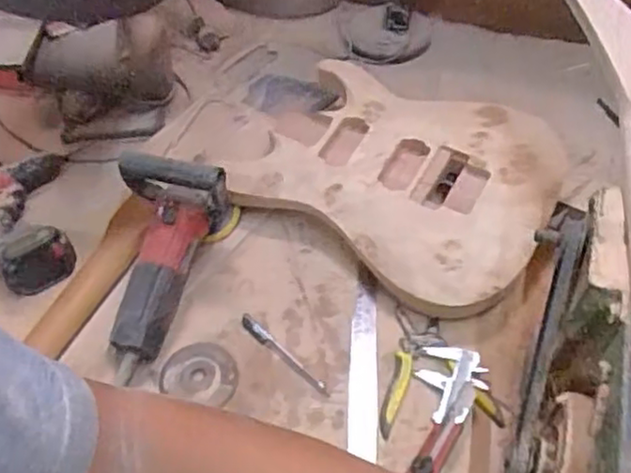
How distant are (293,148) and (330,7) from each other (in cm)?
47.4

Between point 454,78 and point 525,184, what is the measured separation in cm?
33.2

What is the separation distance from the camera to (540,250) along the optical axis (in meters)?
0.792

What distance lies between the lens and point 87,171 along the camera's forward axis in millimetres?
943

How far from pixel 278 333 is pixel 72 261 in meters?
0.281

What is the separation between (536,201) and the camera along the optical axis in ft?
2.696

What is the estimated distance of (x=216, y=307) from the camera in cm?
84.3

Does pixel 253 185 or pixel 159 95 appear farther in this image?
pixel 159 95

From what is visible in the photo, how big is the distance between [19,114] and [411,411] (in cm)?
76.0

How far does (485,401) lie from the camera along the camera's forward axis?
0.736 m

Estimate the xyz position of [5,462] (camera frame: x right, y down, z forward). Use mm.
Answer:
(-137, 100, 291)

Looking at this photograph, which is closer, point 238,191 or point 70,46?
point 70,46

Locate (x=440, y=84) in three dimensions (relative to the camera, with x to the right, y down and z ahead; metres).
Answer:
(0.204, -0.248, 1.096)

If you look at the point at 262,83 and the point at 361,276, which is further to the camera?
the point at 262,83

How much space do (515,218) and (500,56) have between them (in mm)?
415

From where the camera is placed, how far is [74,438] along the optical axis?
319mm

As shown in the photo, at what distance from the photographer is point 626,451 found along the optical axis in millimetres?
437

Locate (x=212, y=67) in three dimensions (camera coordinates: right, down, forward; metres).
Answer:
(-0.181, -0.299, 1.169)

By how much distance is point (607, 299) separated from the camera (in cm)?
52.1

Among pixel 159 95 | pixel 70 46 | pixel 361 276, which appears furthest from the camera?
pixel 159 95

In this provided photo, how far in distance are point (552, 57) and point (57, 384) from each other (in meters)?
0.998

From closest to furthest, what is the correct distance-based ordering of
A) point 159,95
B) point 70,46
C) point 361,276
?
point 70,46, point 361,276, point 159,95

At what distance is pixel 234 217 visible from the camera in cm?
89.7
